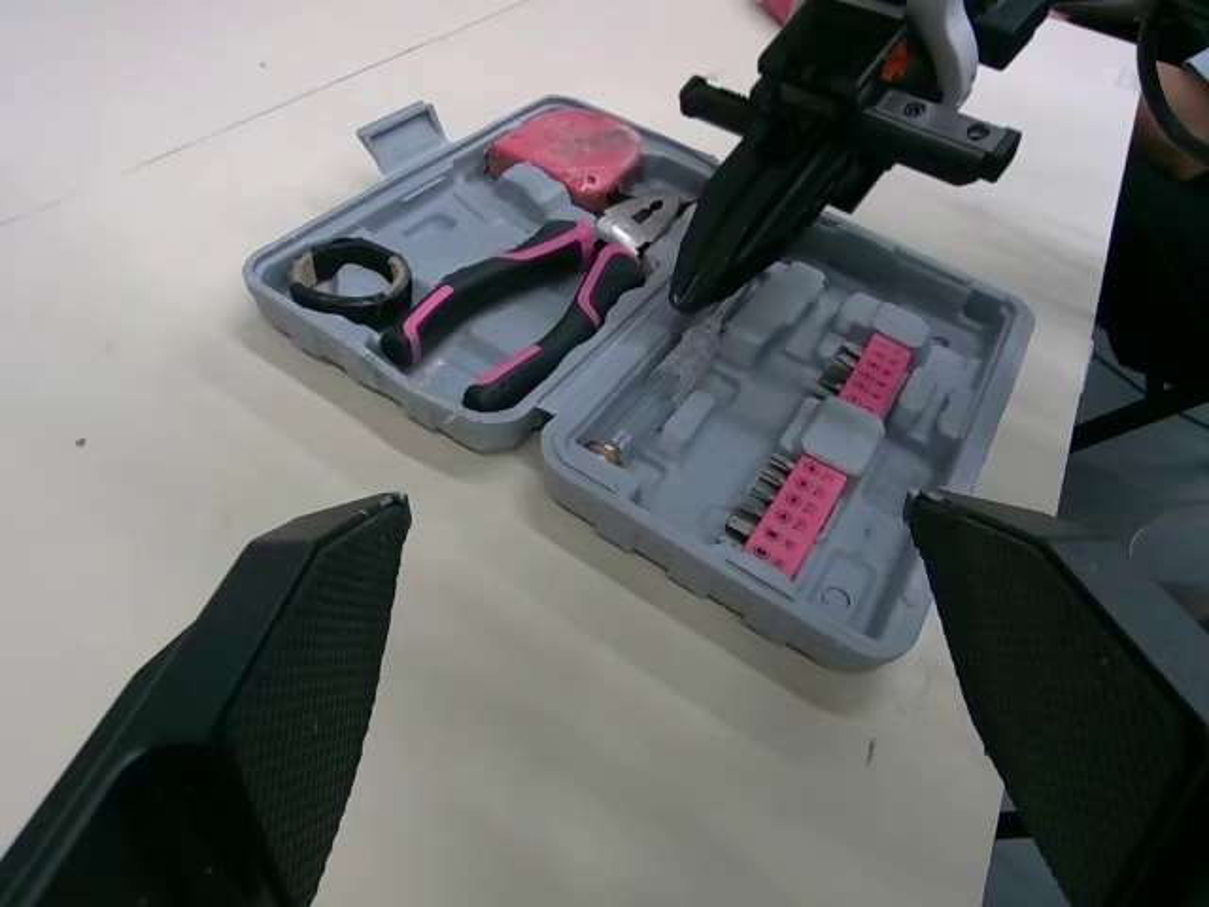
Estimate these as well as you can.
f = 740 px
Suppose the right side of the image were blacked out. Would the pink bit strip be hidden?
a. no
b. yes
b.
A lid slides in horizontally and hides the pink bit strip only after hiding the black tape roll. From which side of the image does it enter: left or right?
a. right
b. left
b.
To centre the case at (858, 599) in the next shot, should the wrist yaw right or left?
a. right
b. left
a.
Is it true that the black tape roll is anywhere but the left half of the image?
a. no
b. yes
a.
